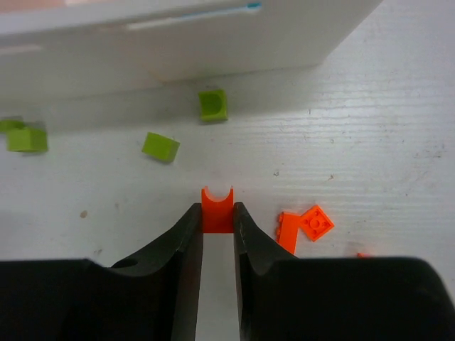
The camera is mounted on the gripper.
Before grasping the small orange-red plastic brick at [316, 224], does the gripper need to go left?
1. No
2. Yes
1. No
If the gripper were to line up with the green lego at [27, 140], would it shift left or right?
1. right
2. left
2. left
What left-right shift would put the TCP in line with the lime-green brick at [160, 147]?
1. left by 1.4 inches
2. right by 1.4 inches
1. left by 1.4 inches
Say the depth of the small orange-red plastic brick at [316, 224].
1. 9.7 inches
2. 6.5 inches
2. 6.5 inches
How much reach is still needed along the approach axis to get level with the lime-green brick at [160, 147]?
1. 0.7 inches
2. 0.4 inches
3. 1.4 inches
3. 1.4 inches
